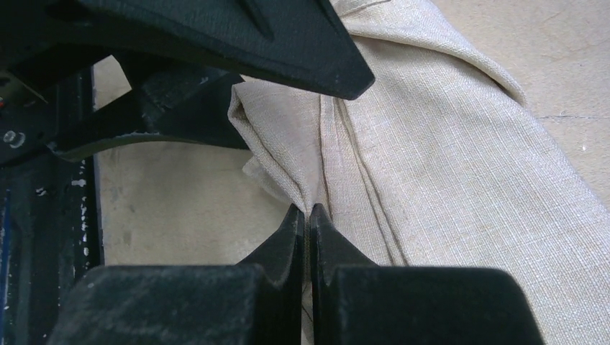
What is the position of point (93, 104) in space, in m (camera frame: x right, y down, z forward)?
(-0.175, -0.059, 0.249)

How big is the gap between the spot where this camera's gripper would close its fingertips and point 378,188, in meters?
0.039

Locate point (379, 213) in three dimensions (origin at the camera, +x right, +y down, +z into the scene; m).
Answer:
(0.035, 0.018, 0.158)

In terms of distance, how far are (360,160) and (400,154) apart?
21 mm

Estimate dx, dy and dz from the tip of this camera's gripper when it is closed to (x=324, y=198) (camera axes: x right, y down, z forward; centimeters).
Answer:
(0.8, -0.5, 0.7)

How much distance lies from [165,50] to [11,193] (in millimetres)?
236

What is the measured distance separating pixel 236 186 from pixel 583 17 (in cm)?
22.3

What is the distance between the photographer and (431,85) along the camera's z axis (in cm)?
16.4

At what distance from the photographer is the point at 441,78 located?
0.163 meters

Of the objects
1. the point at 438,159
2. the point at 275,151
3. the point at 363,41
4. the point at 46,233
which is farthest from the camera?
the point at 46,233

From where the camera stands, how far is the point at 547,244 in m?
0.135

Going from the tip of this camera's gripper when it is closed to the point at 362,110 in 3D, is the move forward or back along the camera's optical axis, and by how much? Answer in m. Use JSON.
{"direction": "forward", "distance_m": 0.025}

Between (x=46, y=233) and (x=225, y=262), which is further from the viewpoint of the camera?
(x=46, y=233)

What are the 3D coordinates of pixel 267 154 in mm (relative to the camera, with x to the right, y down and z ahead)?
(-19, -10, 140)

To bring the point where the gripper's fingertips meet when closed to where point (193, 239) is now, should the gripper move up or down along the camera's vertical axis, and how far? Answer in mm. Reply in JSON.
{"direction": "down", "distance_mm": 22}

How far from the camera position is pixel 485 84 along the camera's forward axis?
16.0 centimetres

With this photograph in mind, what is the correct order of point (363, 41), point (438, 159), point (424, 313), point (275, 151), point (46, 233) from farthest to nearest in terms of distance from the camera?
1. point (46, 233)
2. point (363, 41)
3. point (438, 159)
4. point (275, 151)
5. point (424, 313)

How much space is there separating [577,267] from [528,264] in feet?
0.059

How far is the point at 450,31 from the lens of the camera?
0.170m

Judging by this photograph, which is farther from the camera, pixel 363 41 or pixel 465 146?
pixel 363 41

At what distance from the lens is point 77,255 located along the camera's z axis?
19.6 cm

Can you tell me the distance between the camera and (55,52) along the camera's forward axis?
0.135 m

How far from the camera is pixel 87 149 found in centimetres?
16.0

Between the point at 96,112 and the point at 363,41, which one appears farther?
the point at 363,41

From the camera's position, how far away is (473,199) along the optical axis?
0.490 feet

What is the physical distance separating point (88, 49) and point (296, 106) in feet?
0.322

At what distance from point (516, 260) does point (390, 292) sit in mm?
135
